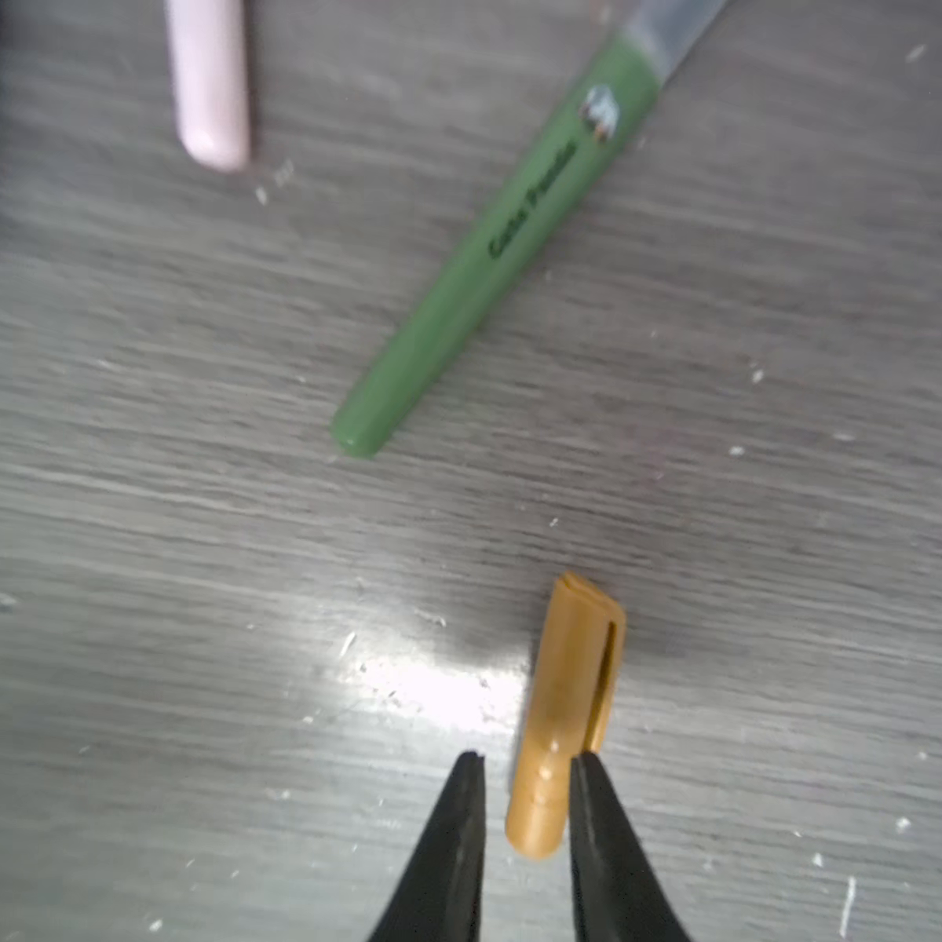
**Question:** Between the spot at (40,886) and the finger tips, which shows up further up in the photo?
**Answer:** the finger tips

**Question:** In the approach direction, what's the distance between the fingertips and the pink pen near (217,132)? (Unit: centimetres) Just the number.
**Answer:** 4.4

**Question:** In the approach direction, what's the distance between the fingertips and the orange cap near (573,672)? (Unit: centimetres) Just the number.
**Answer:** 1.5

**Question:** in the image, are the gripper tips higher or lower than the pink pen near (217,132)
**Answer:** lower

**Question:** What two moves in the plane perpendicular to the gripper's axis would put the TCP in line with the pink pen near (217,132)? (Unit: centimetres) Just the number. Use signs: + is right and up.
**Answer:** [-5.7, 9.7]

